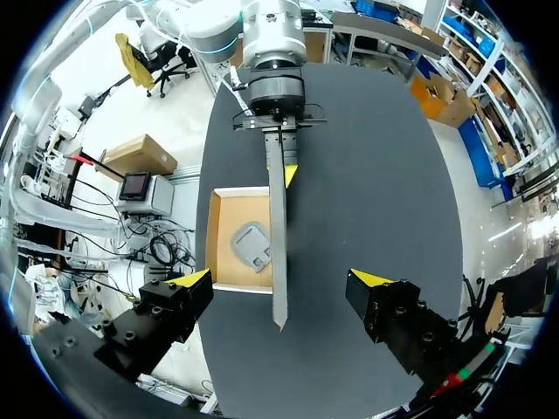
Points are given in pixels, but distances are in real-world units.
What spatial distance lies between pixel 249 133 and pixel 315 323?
0.47 meters

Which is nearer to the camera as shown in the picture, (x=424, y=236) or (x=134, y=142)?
(x=424, y=236)

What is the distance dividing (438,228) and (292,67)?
1.573 feet

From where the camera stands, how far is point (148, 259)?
3.236 ft

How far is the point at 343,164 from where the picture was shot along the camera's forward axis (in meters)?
0.40

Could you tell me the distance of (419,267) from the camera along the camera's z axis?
32.7cm

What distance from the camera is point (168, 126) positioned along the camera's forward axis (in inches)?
56.16

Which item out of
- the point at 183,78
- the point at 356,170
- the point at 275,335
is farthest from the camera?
the point at 183,78

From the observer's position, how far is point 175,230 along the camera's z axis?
1.05 m

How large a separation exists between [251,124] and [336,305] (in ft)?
1.18

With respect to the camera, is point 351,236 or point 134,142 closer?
point 351,236

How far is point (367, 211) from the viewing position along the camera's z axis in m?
0.37

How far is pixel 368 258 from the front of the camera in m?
0.34

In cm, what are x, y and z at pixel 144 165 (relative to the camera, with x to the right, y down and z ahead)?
(-98.5, -32.1, 103.3)

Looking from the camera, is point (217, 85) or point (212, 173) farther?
point (217, 85)

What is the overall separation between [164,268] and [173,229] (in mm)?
268

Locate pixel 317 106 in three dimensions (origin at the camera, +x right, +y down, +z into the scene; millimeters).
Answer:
(99, -285, 443)

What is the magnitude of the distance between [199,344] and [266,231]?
47.22 inches

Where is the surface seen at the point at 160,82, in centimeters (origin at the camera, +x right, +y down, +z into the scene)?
(-170.5, -179.6, 170.0)

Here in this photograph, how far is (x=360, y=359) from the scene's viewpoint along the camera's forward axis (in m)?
0.29

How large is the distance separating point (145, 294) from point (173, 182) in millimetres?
1373

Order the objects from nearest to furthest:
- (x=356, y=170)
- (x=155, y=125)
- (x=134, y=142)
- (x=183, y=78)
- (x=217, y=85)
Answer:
(x=356, y=170)
(x=134, y=142)
(x=217, y=85)
(x=155, y=125)
(x=183, y=78)

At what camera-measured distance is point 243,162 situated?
41.4 cm
